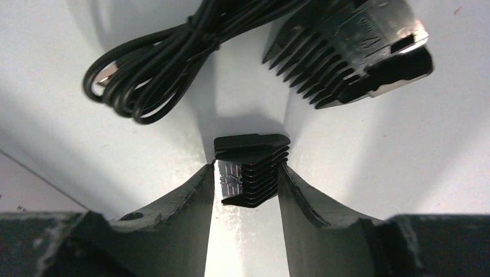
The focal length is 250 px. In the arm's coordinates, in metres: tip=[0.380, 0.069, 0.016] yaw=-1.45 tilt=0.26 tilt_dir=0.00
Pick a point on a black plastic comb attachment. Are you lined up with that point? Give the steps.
Black plastic comb attachment: pixel (251, 154)
Where the gripper would land: (246, 168)
Offset right in the image ≈ 0.002 m
Offset up in the image ≈ 0.017 m
Image right, in the arm's axes = (cos(yaw), sin(yaw)) = (cos(-1.45), sin(-1.45)) = (0.121, -0.993)
Image up, in the arm's axes = (-sin(yaw), cos(yaw)) = (0.993, 0.121)
Move = offset right × image right + offset up × image up = 0.002 × (0.121, -0.993) + 0.017 × (0.993, 0.121) = (0.017, 0.000) m
Goal = tip + move = (0.380, 0.069) + (0.017, 0.000) = (0.397, 0.069) m
Distance to move = √(0.017² + 0.000²) = 0.017 m
Lined up (within 0.02 m)? 0.017 < 0.02, so yes
